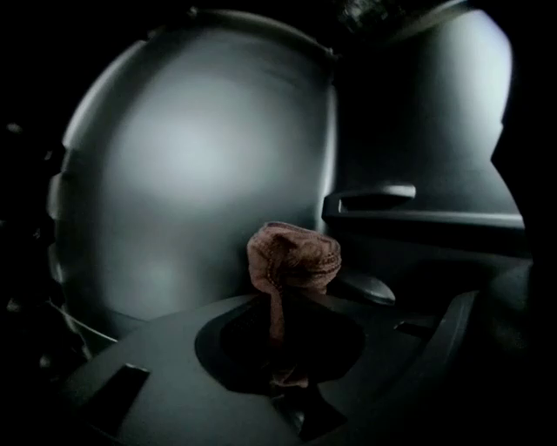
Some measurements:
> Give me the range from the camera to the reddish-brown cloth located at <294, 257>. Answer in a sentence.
From the lens, the reddish-brown cloth located at <294, 257> is about 3.9in away.
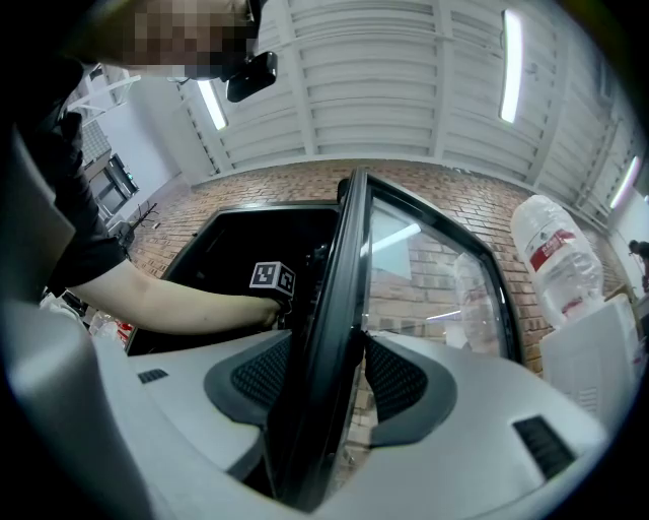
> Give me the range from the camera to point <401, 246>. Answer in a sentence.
From the lens, point <401, 246> is about 7.3in away.
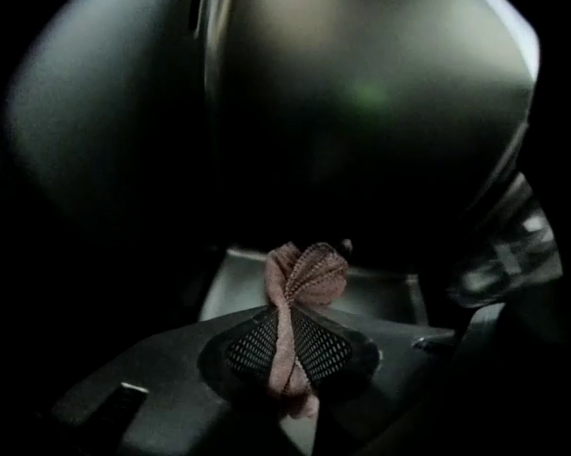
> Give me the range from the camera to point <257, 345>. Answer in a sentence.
From the lens, point <257, 345> is about 2.9in away.
